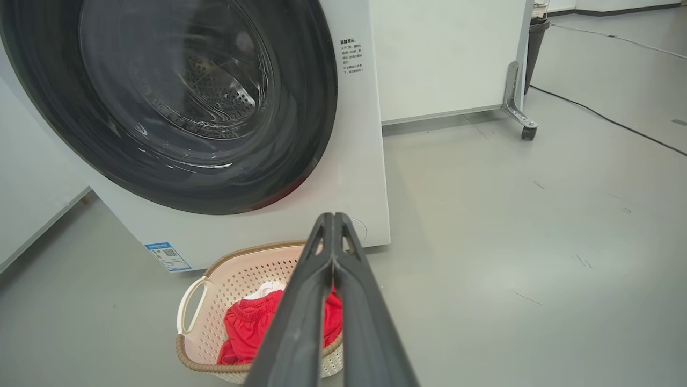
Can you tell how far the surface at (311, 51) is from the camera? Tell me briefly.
Around 375 millimeters.
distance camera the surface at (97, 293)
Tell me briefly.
The camera is 771 millimeters from the surface at (97, 293).
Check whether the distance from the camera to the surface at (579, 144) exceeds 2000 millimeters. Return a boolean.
false
